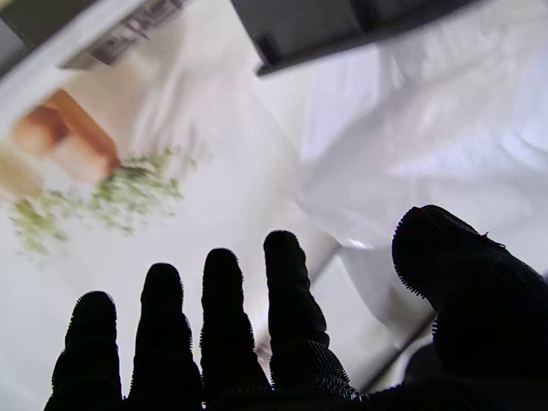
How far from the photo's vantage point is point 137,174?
49.5 cm

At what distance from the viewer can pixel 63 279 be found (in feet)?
1.58

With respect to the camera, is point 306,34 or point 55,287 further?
point 55,287

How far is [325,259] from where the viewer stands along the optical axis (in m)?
0.65

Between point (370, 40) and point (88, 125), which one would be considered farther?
point (88, 125)

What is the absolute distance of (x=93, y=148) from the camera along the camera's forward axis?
1.531 feet

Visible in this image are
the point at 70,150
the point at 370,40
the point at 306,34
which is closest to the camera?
the point at 370,40

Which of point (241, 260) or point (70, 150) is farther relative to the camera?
point (241, 260)

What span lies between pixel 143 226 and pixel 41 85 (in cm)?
25.7

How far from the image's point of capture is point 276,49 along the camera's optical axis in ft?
0.62

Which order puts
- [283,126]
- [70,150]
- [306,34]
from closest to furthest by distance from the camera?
[306,34] < [70,150] < [283,126]

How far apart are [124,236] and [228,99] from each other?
292 mm

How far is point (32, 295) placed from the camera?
18.47 inches

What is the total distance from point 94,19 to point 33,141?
205 millimetres

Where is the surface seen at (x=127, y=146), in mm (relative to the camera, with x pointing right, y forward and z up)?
(-236, 484, 94)

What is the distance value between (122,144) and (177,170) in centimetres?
9.5

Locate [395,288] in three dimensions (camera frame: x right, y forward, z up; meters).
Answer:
(0.341, 0.918, -0.237)

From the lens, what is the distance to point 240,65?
53.6cm

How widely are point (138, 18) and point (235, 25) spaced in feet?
0.51

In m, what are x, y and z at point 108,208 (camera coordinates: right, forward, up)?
(-0.271, 0.487, -0.005)

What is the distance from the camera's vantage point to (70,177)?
0.46m

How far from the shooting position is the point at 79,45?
1.448 ft

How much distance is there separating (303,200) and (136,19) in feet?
1.35
